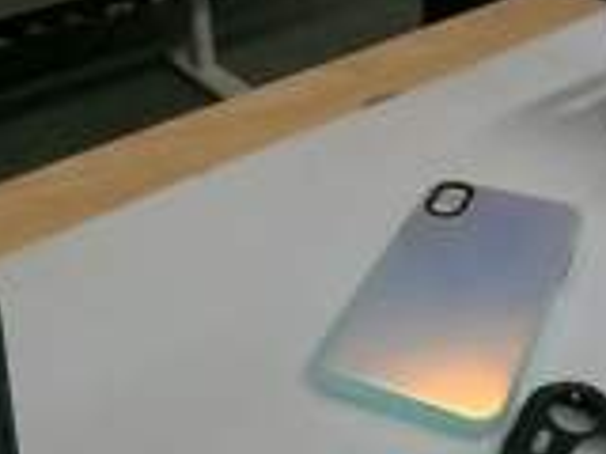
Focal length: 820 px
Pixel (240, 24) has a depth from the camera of 87.3in.
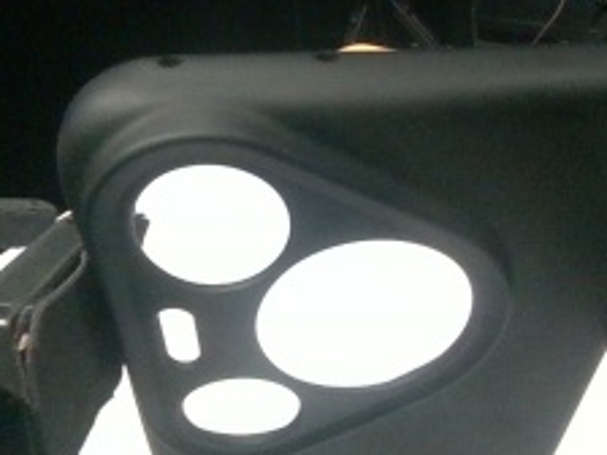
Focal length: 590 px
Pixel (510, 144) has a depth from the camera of 2.6in.
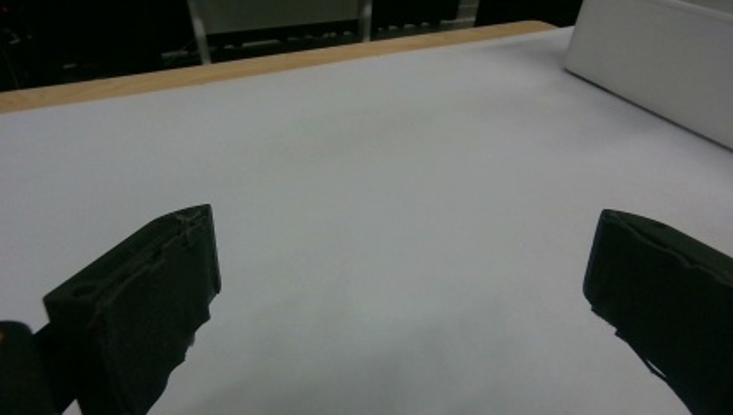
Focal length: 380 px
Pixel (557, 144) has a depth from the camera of 12.5in.
